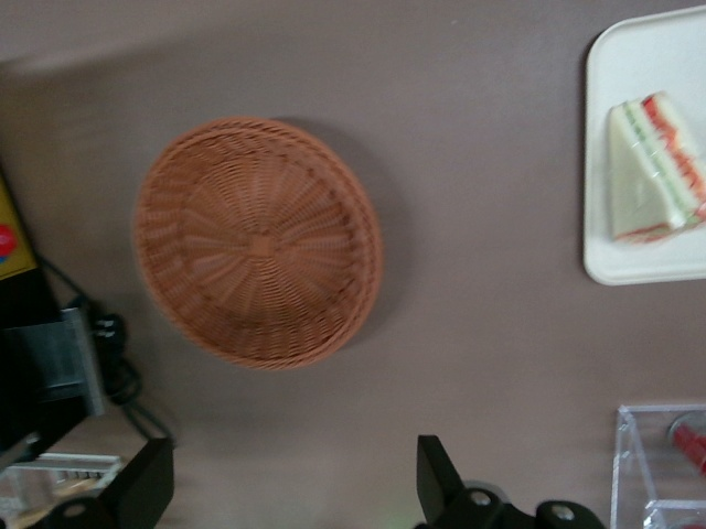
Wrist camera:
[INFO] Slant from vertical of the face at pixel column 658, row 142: 50 degrees
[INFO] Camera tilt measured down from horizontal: 71 degrees
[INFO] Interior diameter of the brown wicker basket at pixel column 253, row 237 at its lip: 271 millimetres
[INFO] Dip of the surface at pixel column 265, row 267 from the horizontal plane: 5 degrees
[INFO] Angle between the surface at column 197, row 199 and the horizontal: 21 degrees
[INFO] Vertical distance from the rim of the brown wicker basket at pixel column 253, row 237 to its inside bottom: 49 millimetres
